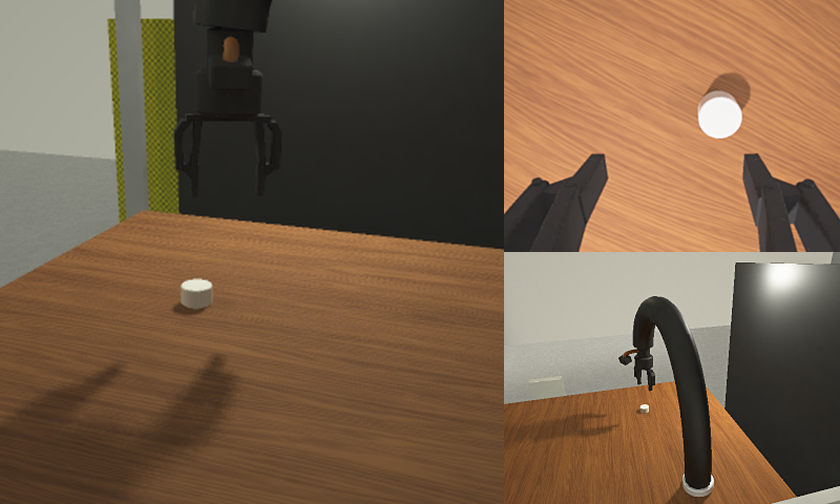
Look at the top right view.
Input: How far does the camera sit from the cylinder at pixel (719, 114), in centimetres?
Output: 24.5 cm.
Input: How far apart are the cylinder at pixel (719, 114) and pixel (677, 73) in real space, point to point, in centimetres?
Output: 5.2 cm.
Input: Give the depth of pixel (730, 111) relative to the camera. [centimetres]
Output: 24.3 cm.
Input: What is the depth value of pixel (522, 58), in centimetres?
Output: 25.8 cm.
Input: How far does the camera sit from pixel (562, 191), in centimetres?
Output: 10.3 cm.
